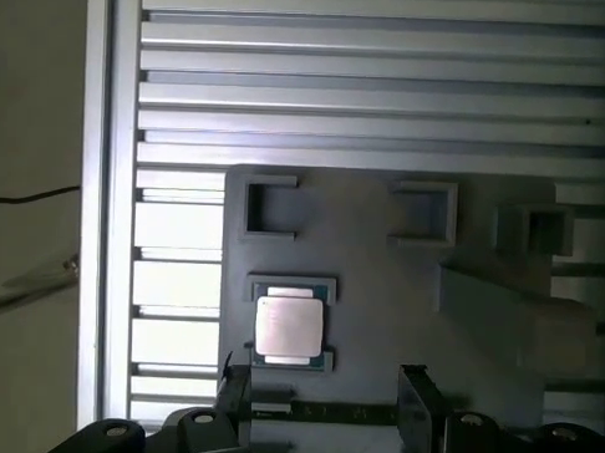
<question>distance camera the surface at (453,19)
Measure in millimeters.</question>
<answer>Roughly 328 mm</answer>
<question>Compare the surface at (10,312) with the surface at (284,403): which one is closer to the camera?</question>
<answer>The surface at (284,403)</answer>
<question>Give the range difference of the surface at (57,186) relative to the surface at (303,411). Measure in millimeters.</question>
<answer>Roughly 829 mm</answer>
